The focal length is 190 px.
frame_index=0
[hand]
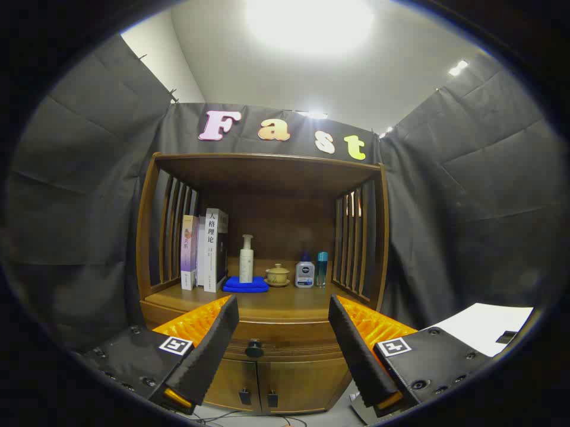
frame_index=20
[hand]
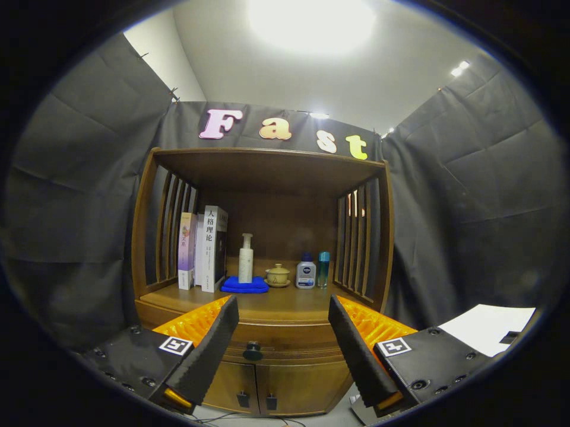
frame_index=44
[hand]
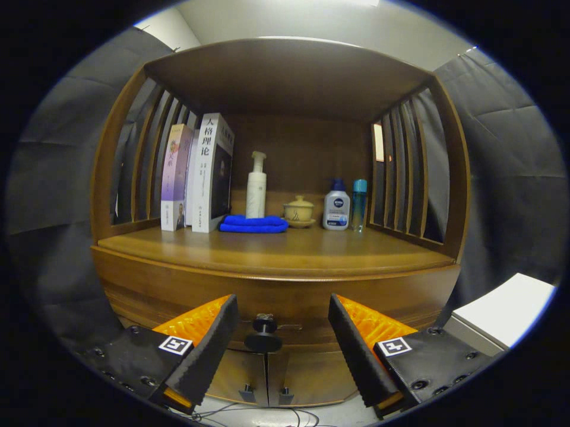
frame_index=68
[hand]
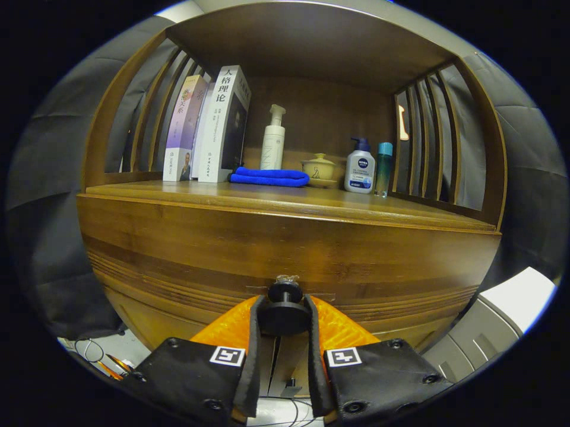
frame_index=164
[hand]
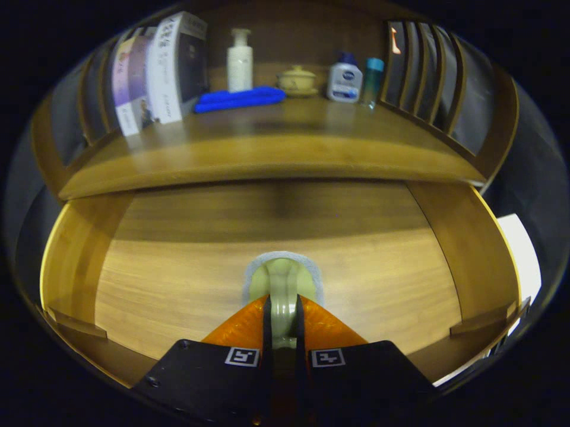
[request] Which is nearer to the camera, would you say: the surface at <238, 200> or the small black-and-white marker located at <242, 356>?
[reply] the small black-and-white marker located at <242, 356>
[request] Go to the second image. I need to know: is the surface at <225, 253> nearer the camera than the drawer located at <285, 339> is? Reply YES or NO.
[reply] NO
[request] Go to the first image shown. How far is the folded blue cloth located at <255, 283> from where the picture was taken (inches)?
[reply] 20.8 inches
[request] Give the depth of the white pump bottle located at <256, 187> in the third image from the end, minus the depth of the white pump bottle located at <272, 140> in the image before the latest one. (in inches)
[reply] 2.3 inches
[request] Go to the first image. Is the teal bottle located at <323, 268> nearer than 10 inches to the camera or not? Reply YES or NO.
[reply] NO
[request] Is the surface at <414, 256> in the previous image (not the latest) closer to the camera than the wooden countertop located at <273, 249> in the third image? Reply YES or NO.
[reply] YES
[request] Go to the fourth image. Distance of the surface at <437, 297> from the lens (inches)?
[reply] 5.8 inches
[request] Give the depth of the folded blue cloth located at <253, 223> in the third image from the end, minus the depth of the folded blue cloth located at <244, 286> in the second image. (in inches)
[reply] -5.0 inches
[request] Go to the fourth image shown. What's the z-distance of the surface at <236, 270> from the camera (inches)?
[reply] 5.8 inches
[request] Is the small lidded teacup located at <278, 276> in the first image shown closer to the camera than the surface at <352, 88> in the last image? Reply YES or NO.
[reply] NO
